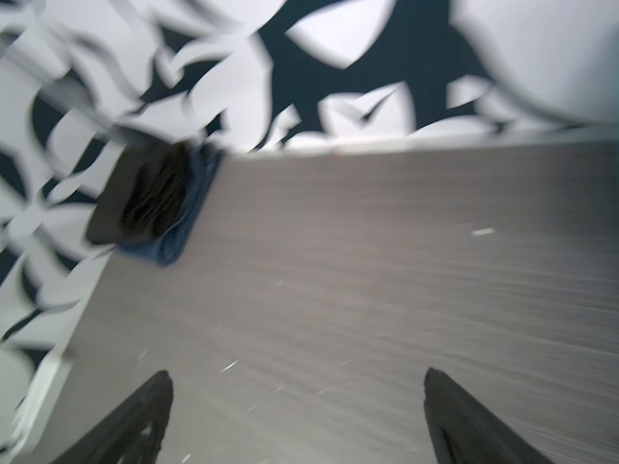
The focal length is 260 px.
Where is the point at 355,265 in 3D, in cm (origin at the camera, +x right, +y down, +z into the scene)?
(6.0, 4.2, 34.7)

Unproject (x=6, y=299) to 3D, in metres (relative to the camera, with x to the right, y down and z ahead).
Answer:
(-0.607, 0.125, 0.504)

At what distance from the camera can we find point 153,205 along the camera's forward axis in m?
0.474

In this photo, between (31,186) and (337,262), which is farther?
(31,186)

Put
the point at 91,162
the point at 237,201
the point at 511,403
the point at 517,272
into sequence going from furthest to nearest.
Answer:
the point at 91,162 → the point at 237,201 → the point at 517,272 → the point at 511,403

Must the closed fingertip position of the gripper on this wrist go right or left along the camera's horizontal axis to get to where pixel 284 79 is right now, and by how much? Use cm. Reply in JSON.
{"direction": "left", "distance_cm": 3.6}

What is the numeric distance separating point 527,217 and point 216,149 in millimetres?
541

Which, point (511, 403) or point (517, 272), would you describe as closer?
point (511, 403)

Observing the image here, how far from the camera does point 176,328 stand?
43.4cm

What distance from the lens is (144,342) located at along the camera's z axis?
0.455 meters

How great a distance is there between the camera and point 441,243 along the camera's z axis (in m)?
0.314

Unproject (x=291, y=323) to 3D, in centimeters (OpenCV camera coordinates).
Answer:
(-2.5, 11.6, 35.2)

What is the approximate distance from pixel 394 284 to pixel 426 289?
0.117ft

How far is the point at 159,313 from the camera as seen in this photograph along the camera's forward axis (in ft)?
1.527

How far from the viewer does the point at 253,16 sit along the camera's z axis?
0.311 meters

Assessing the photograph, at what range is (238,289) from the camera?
1.349 feet

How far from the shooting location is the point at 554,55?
10.25 inches

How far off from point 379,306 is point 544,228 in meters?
0.188

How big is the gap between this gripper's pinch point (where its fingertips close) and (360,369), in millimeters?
230

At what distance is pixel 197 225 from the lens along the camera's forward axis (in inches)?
20.44

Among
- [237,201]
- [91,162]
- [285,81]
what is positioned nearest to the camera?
[285,81]

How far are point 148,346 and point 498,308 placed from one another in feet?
1.698

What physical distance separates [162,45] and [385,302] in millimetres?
464

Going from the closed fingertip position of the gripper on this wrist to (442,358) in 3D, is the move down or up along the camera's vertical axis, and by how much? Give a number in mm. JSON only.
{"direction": "down", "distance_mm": 70}

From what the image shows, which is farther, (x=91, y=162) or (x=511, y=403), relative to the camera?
(x=91, y=162)

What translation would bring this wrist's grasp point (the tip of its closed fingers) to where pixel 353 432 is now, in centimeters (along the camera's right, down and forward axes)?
(4.8, 14.7, 18.0)

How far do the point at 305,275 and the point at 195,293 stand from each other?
0.689 feet
